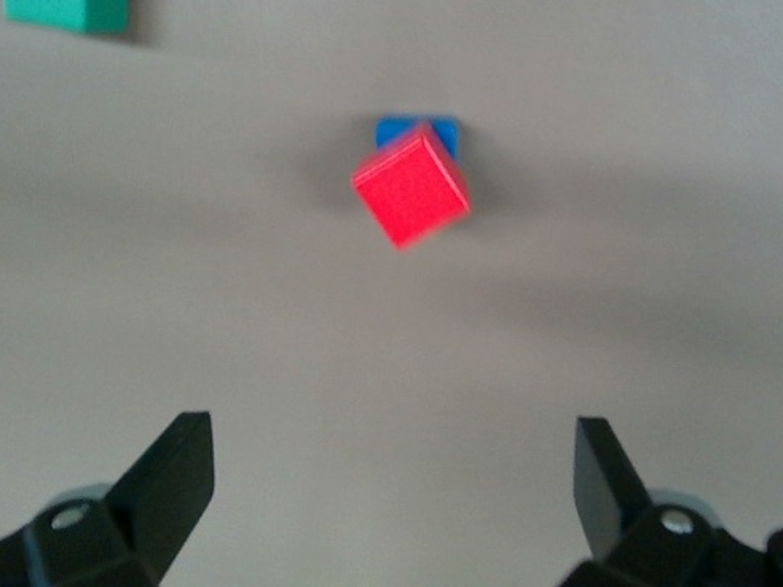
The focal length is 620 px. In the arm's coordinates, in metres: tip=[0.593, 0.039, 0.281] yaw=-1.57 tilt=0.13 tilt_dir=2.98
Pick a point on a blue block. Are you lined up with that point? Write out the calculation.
Blue block: pixel (393, 128)
Spot straight below the gripper: (425, 231)
Error right in the image ≈ -0.021 m
Error up in the image ≈ 0.052 m
Image right, in the arm's axes = (cos(yaw), sin(yaw)) = (cos(-1.57), sin(-1.57)) = (0.001, -1.000)
Image up, in the arm's axes = (-sin(yaw), cos(yaw)) = (1.000, 0.001)
Move = error right * image right + error up * image up = -0.021 * (0.001, -1.000) + 0.052 * (1.000, 0.001) = (0.052, 0.021) m
Goal = tip + move = (0.593, 0.039) + (0.052, 0.021) = (0.645, 0.060) m
Distance to move = sqrt(0.052^2 + 0.021^2) = 0.056 m
Lined up (within 0.02 m)? 0.056 >= 0.02, so no
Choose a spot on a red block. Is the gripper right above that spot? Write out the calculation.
Red block: pixel (410, 184)
Spot straight below the gripper: (425, 231)
Error right in the image ≈ -0.008 m
Error up in the image ≈ 0.028 m
Image right, in the arm's axes = (cos(yaw), sin(yaw)) = (cos(-1.57), sin(-1.57)) = (0.001, -1.000)
Image up, in the arm's axes = (-sin(yaw), cos(yaw)) = (1.000, 0.001)
Move = error right * image right + error up * image up = -0.008 * (0.001, -1.000) + 0.028 * (1.000, 0.001) = (0.028, 0.008) m
Goal = tip + move = (0.593, 0.039) + (0.028, 0.008) = (0.621, 0.047) m
Distance to move = sqrt(0.028^2 + 0.008^2) = 0.029 m
Lined up (within 0.02 m)? 0.029 >= 0.02, so no
